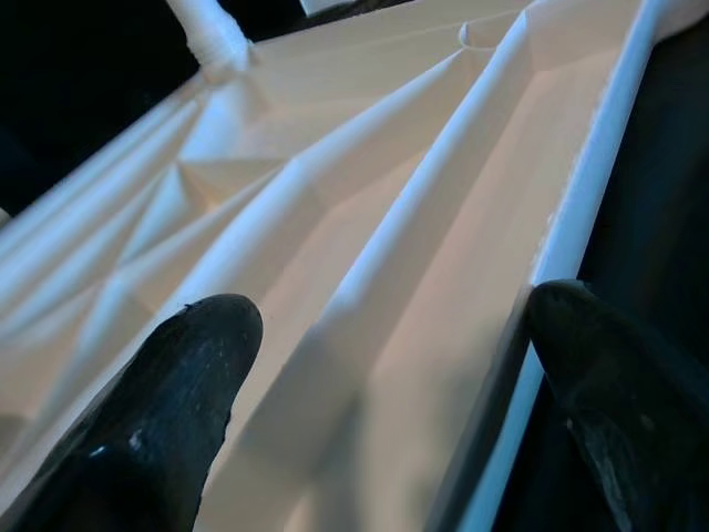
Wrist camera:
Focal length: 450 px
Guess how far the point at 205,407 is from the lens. About 73 mm from the camera.
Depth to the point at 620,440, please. That's 68 mm.
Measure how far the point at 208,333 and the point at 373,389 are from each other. Approximately 52 mm.
